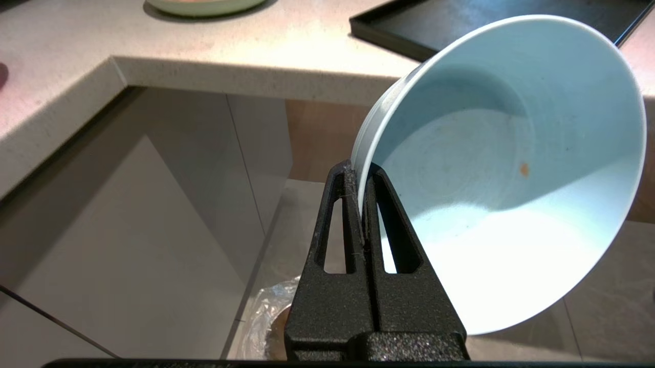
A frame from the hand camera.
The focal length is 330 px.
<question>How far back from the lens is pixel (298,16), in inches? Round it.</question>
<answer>about 18 inches</answer>
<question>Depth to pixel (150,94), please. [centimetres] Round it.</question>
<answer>about 47 centimetres</answer>
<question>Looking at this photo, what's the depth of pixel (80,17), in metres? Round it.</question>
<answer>about 0.45 metres</answer>
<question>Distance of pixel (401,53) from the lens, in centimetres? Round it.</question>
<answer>about 36 centimetres</answer>
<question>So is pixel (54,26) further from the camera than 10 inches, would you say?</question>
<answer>yes</answer>
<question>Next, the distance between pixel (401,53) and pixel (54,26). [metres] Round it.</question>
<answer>about 0.45 metres</answer>
